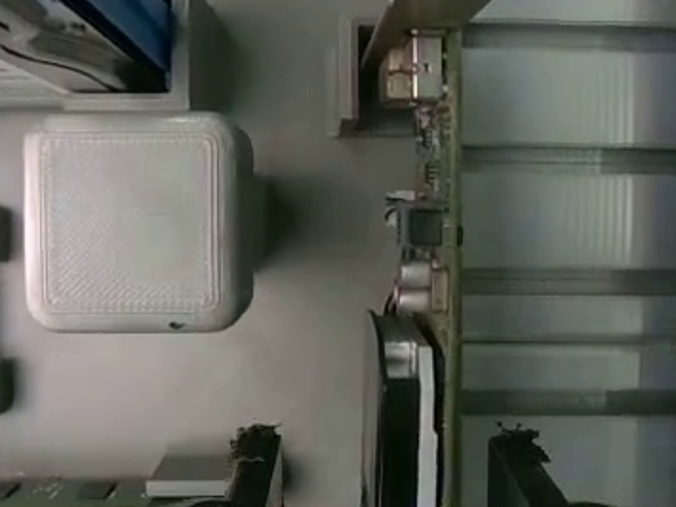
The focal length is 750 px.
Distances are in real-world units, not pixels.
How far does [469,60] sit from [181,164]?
0.544 ft

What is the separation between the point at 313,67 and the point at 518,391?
12.4 cm

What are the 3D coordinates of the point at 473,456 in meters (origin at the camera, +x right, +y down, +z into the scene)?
(0.044, 0.066, 0.247)

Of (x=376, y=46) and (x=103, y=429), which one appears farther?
(x=103, y=429)

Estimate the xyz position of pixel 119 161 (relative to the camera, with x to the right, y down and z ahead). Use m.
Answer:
(-0.028, -0.012, 0.095)

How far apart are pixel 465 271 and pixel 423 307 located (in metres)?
0.080

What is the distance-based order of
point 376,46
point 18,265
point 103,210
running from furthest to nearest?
1. point 18,265
2. point 376,46
3. point 103,210

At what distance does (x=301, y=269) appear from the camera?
238 millimetres

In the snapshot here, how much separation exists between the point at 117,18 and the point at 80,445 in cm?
14.3

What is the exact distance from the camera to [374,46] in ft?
0.548

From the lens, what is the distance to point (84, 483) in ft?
0.761

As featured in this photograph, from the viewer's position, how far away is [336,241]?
238mm

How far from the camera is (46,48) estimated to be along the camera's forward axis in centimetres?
14.8

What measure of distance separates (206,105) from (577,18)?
0.123m

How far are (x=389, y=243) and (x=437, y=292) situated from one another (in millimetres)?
75

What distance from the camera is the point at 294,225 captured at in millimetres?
237

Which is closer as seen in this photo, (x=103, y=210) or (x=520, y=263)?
(x=103, y=210)

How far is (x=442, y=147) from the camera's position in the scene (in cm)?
16.2

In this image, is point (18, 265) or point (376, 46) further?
point (18, 265)

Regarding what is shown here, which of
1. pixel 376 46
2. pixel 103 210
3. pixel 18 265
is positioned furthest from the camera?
pixel 18 265

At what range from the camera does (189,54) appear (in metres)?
0.194

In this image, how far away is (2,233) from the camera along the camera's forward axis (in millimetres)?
233

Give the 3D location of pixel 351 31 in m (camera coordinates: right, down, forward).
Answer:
(0.003, -0.058, 0.194)
